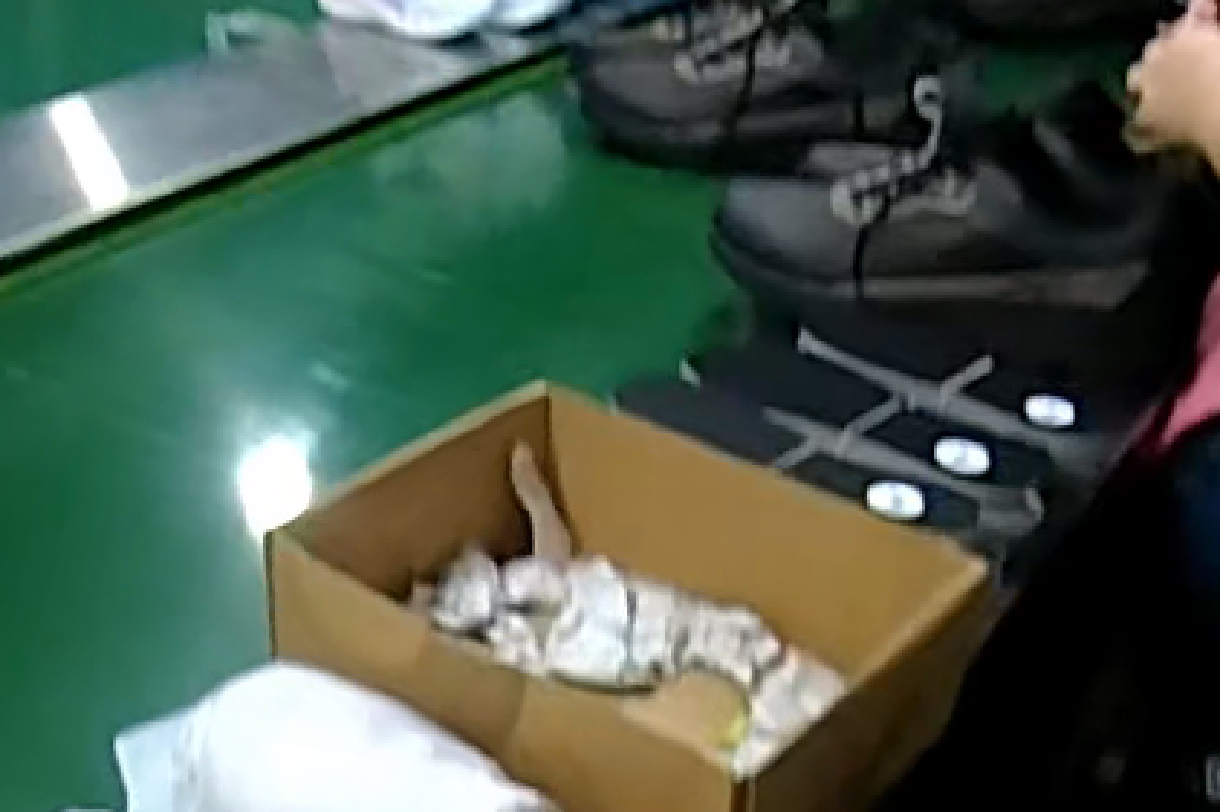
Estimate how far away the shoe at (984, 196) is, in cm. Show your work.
Edge pixels: (724, 190), (1191, 199)
Physical span across the view ≈ 33.1 cm
Span in pixels = √((1191 − 724)² + (199 − 190)²) = 467 px
Focal length ≈ 1620 px
Distance from the camera = focal length × physical span / span in pixels = 1620 × 33.1 / 467 = 114.8 cm
